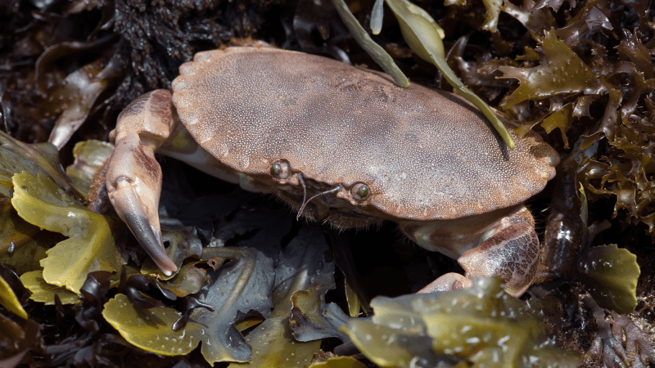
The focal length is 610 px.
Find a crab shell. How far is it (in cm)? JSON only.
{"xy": [356, 132], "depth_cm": 20.9}
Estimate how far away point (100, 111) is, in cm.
28.9
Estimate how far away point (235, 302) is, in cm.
21.8
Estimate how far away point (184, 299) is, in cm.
20.9
